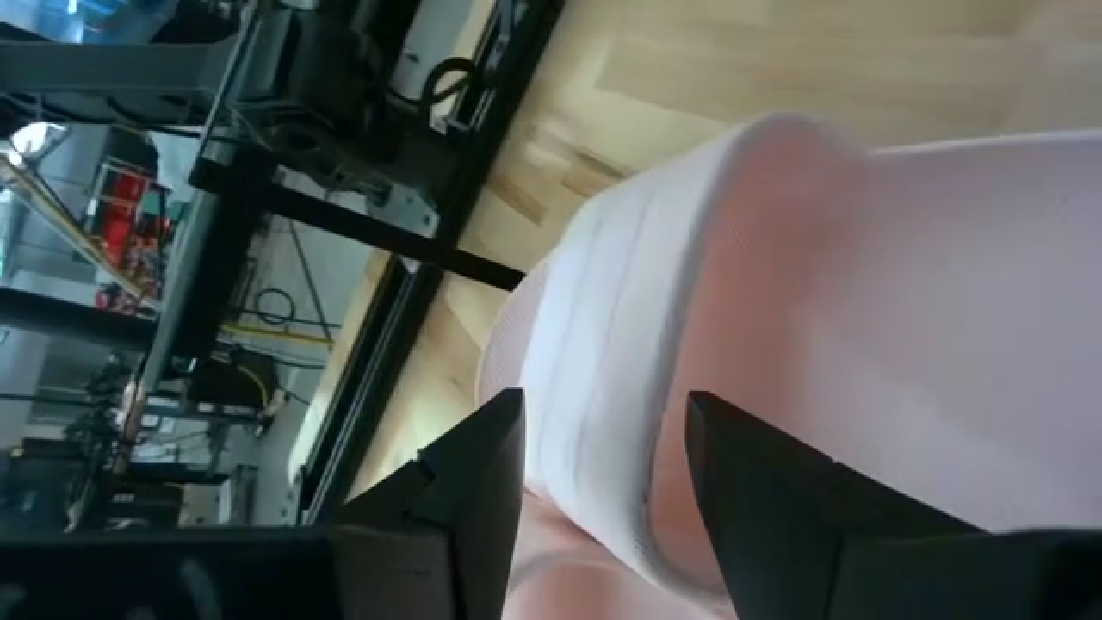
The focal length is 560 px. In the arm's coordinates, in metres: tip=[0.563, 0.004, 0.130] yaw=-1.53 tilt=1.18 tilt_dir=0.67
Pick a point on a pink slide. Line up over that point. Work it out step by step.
Pink slide: pixel (913, 329)
Going straight down, the gripper lands at: (611, 413)
Offset right in the image ≈ 0.024 m
Offset up in the image ≈ 0.034 m
Image right, in the arm's axes = (cos(yaw), sin(yaw)) = (cos(-1.53), sin(-1.53)) = (0.041, -0.999)
Image up, in the arm's axes = (-sin(yaw), cos(yaw)) = (0.999, 0.041)
Move = offset right × image right + offset up × image up = 0.024 × (0.041, -0.999) + 0.034 × (0.999, 0.041) = (0.035, -0.023) m
New position = tip + move = (0.563, 0.004) + (0.035, -0.023) = (0.598, -0.019) m
Length of the move = √(0.035² + (-0.023)²) = 0.042 m
Lined up already (within 0.02 m)? 0.042 ≥ 0.02, so no
